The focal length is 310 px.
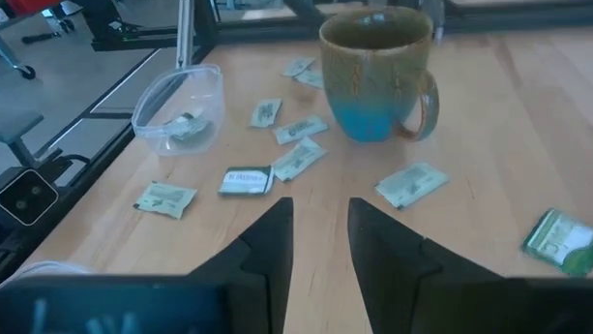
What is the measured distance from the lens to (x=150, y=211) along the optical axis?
0.306 meters

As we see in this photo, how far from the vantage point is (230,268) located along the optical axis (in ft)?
0.200

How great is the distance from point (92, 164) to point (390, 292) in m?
0.406

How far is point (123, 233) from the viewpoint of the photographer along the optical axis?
0.952 ft

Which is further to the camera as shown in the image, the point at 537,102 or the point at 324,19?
the point at 324,19

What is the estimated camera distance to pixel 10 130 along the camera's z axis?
638mm

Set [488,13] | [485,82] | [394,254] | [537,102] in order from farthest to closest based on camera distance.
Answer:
[488,13] → [485,82] → [537,102] → [394,254]

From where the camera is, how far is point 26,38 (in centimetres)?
353.8

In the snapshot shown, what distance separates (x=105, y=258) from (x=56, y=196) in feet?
0.345

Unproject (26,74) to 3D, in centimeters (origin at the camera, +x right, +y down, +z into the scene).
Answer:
(-255.3, -87.8, 288.9)

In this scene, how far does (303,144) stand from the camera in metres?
0.350

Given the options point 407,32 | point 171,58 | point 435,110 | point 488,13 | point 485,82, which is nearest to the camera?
point 435,110

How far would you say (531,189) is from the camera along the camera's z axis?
0.881 feet

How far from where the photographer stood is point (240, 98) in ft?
1.470

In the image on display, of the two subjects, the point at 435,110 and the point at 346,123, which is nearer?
the point at 435,110

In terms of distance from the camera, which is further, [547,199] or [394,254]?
[547,199]

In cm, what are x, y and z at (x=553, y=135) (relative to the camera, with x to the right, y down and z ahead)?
(25.4, -3.1, 31.2)

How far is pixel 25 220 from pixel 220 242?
7.53 inches

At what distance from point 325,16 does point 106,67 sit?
112.99 inches

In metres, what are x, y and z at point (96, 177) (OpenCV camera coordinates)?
(-0.239, 0.013, 0.367)

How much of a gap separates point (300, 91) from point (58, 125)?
2.321 meters

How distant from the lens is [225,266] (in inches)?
2.43

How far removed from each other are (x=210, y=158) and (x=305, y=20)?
0.352 metres
